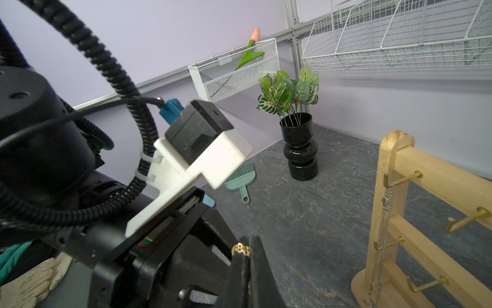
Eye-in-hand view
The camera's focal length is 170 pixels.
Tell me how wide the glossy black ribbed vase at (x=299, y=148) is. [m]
0.098 metres.
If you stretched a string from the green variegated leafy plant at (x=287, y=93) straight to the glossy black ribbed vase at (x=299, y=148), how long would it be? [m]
0.153 metres.
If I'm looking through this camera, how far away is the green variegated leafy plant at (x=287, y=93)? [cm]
42.6 centimetres.
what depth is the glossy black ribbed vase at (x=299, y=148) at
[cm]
49.8 centimetres.
